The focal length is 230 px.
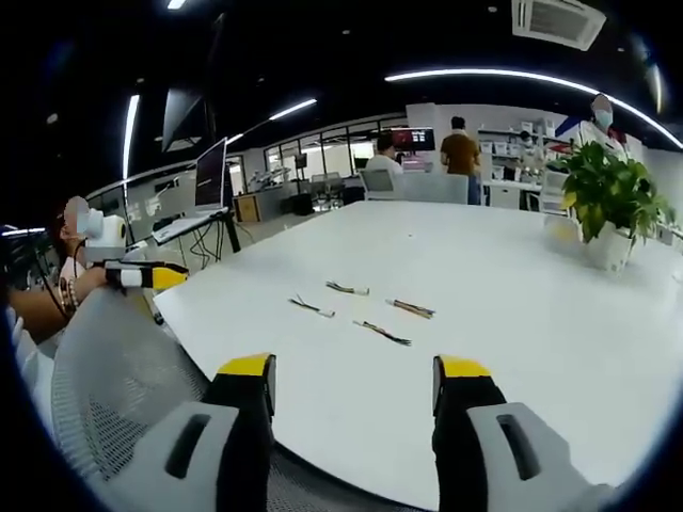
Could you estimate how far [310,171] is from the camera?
5.658 meters

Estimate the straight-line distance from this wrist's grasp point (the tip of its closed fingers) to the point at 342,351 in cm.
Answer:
15.4

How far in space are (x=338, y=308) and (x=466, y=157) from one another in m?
2.469

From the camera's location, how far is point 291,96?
386.6 cm

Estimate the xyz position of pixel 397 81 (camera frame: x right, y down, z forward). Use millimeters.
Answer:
(1034, -3780, 3638)

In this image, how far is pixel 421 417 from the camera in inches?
6.49

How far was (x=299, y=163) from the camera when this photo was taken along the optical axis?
15.906 ft

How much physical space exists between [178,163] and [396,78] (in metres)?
5.851

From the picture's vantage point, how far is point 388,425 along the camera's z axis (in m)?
0.164

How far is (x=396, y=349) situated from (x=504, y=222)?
0.743 meters

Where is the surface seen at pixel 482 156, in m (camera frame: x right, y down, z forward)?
(1.870, -1.421, 2.504)

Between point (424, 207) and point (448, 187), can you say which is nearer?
point (424, 207)

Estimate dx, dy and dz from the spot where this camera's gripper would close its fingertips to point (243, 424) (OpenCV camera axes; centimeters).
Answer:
(-4.7, 0.1, -7.4)

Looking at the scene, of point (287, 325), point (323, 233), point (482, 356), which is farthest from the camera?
point (323, 233)

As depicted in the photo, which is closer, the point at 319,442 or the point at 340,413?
the point at 319,442

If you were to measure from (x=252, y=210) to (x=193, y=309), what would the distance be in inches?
189.30

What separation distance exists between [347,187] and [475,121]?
376.4 centimetres

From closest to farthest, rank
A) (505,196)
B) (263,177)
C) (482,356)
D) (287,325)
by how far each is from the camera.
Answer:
(482,356) < (287,325) < (505,196) < (263,177)

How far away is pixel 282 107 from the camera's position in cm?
422.6

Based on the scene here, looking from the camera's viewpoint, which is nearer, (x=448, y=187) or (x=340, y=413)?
(x=340, y=413)

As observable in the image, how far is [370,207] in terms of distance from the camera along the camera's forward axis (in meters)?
1.133

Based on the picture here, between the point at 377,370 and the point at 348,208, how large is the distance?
102.4cm

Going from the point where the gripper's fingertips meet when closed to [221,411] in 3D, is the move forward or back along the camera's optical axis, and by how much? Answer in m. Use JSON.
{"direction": "back", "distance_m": 0.073}

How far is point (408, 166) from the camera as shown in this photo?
3.237 meters

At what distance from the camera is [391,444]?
144 millimetres

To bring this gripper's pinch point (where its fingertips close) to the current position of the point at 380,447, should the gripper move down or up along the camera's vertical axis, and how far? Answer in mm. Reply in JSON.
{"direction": "down", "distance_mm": 111}

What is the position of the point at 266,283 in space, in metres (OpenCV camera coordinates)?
(-0.181, 0.056, 0.464)
